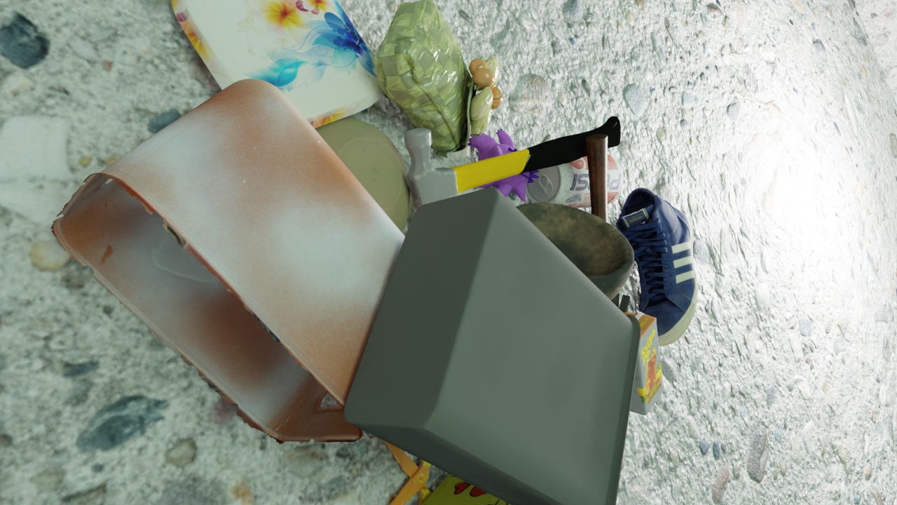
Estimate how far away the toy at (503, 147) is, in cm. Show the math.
Edge pixels: (476, 135), (524, 202)
Real span ≈ 10.4 cm
Apparent span = sqrt((524 - 476)^2 + (202 - 135)^2) = 82 px
Focal length ≈ 640 px
Distance = focal length * real span / apparent span = 640 * 10.4 / 82 = 81.2 cm
